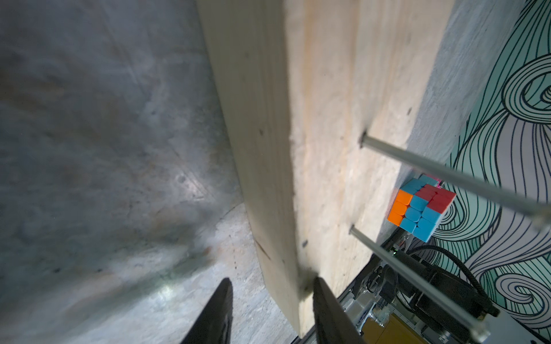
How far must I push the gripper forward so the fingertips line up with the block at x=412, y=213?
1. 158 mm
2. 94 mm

1.

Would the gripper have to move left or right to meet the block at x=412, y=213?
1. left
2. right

2.

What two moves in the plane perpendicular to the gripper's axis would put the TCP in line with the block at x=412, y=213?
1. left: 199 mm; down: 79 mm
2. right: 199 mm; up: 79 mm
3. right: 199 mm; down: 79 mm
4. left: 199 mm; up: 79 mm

3.

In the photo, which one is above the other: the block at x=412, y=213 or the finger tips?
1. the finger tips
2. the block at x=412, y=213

2.

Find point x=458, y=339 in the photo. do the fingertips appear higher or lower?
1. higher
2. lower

1.

